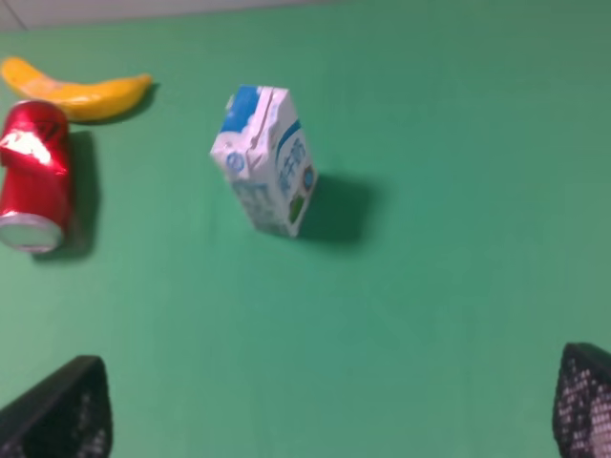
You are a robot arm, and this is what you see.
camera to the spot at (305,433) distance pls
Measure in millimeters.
Roughly 411 millimeters.
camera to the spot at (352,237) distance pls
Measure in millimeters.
Roughly 485 millimeters.
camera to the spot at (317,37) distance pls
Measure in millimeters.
Roughly 614 millimeters.
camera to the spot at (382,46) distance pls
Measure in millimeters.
Roughly 593 millimeters.
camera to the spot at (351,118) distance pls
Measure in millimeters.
Roughly 550 millimeters.
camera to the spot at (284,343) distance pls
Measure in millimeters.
Roughly 446 millimeters.
